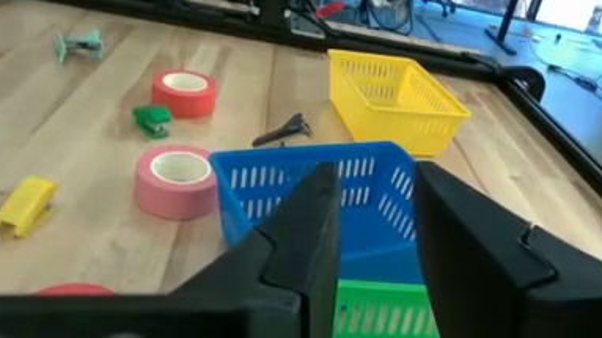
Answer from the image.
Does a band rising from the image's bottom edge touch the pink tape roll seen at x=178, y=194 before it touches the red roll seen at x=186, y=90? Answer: yes
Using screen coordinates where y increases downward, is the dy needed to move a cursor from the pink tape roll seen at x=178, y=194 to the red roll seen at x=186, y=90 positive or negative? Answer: negative
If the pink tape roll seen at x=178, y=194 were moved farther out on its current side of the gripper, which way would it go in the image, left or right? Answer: left
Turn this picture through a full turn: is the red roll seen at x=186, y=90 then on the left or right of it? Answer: left
